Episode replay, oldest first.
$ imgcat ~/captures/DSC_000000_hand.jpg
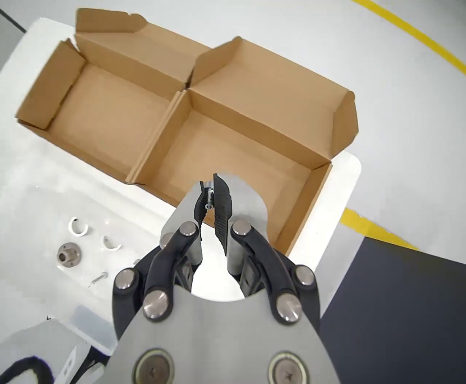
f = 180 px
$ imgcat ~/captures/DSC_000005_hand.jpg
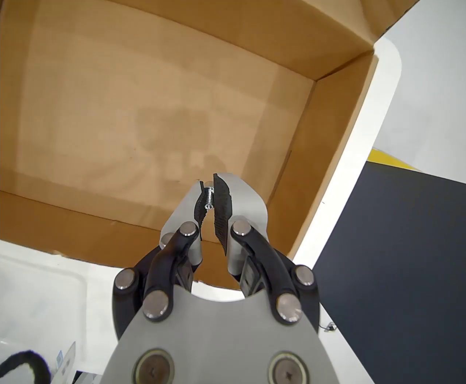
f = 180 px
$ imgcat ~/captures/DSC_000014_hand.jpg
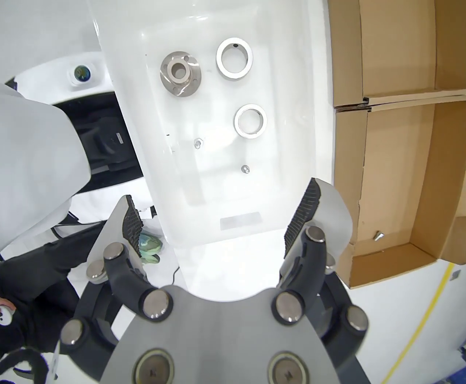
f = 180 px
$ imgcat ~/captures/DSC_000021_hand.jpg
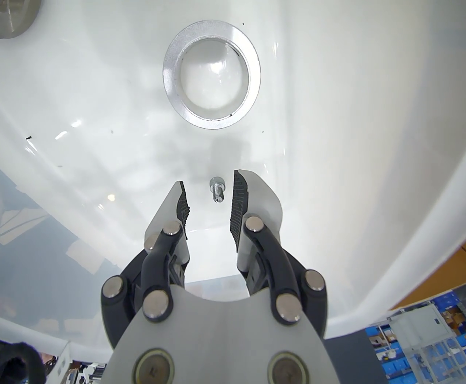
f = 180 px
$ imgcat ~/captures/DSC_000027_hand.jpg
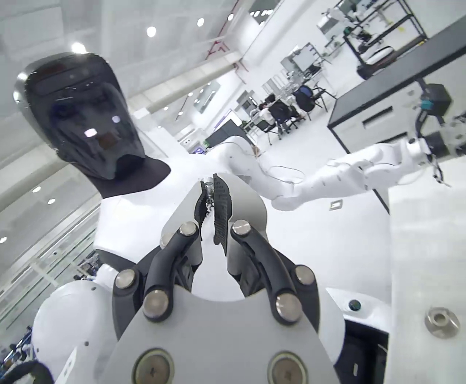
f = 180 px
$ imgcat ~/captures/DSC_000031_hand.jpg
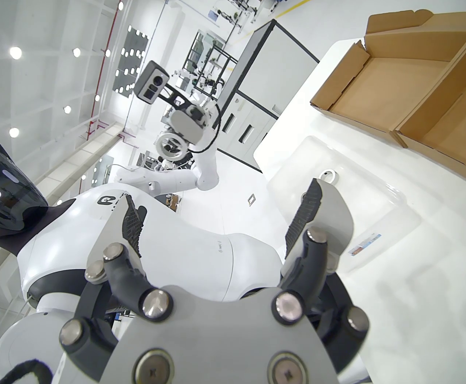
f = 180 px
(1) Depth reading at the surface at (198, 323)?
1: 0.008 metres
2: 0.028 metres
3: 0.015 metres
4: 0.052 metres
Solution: 4
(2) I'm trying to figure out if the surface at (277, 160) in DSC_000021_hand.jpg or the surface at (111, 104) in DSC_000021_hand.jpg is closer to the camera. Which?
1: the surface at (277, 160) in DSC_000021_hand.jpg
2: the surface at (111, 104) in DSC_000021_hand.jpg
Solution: 2
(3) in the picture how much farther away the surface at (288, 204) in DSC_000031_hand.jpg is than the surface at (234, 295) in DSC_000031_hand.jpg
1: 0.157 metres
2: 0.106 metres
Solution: 1
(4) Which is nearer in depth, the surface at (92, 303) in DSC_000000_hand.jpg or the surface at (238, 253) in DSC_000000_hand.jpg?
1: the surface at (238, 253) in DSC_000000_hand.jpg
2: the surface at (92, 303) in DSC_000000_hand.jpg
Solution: 1
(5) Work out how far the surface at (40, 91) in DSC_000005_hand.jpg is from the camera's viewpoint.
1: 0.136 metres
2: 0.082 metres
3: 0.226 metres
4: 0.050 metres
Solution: 1
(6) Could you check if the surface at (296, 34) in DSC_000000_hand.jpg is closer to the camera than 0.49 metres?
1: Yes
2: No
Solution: 2
